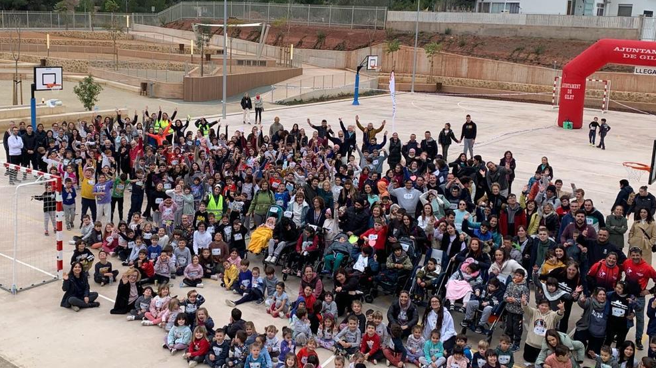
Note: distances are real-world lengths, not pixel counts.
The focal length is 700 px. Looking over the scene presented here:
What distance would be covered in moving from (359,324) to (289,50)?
53052 mm

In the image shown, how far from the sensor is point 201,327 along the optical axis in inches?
404

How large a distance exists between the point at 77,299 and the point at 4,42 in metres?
55.9

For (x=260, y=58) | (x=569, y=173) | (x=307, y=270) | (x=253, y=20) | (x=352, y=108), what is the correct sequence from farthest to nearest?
(x=253, y=20), (x=260, y=58), (x=352, y=108), (x=569, y=173), (x=307, y=270)

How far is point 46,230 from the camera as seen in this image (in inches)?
622

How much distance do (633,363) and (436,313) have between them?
9.62ft

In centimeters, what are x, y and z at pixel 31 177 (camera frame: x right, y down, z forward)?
(-780, -18, 1883)

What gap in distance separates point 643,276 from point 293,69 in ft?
145

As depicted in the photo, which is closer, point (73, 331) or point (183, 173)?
point (73, 331)

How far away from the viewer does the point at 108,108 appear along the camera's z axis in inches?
1458

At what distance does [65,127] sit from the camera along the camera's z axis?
21.4 meters

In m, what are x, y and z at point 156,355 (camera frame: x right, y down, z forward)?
(-2.53, 2.54, 10.43)

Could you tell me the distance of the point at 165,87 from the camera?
42.6 m

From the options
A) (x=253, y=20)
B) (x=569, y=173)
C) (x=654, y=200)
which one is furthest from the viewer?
(x=253, y=20)

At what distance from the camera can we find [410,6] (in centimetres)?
7797

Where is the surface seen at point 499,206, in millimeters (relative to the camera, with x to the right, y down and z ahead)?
(3453, 462, 14026)

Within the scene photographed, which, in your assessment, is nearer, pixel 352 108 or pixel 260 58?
pixel 352 108

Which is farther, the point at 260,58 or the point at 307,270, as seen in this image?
the point at 260,58

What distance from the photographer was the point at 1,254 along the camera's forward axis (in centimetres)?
1455

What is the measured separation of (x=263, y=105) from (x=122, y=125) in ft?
59.7

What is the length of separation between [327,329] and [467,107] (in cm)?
3204

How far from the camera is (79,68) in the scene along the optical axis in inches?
2074

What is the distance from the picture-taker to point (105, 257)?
43.3ft
